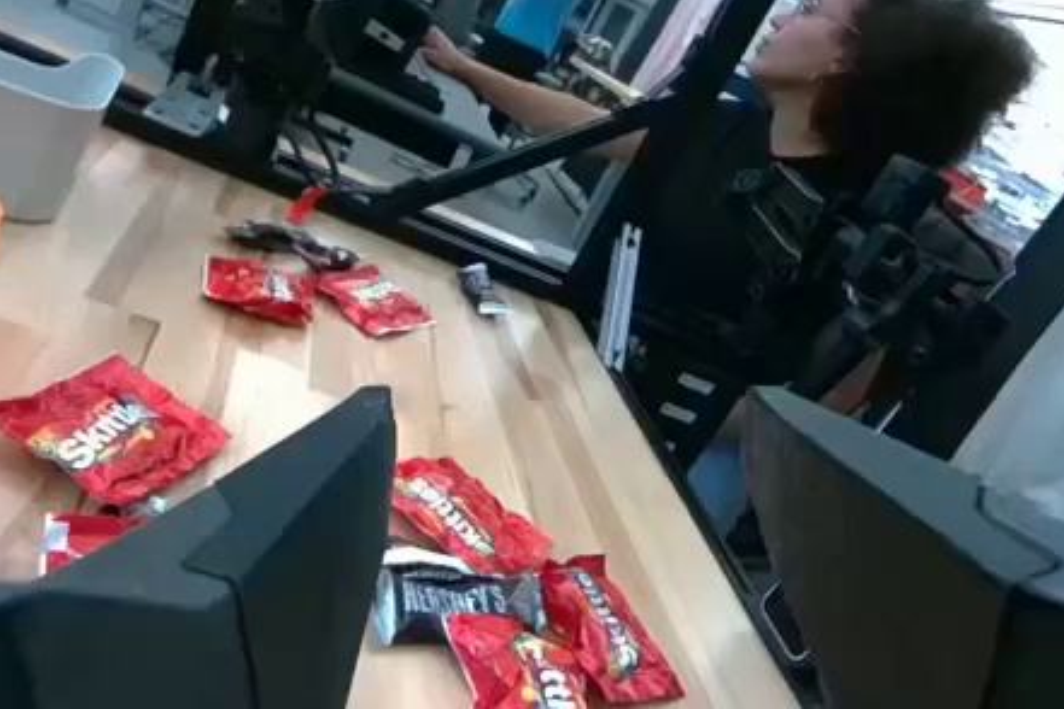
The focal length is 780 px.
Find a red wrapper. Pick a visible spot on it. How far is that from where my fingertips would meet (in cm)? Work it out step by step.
Where the fingertips would meet: at (573, 418), depth ~ 11.0 cm
Red wrapper: at (519, 669), depth ~ 31.1 cm
Ahead = object depth - fingertip depth = 31.1 - 11.0 = 20.1 cm
Right of the fingertips ~ -0.3 cm
Down from the fingertips ~ 13.6 cm
Straight-line distance = sqrt(ahead**2 + right**2 + down**2) = sqrt(20.1**2 + (-0.3)**2 + 13.6**2) = 24.3 cm
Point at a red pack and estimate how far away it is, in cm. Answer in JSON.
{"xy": [104, 423], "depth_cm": 32.8}
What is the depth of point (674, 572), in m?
0.46
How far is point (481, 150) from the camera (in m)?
1.07
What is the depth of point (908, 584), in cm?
6.9
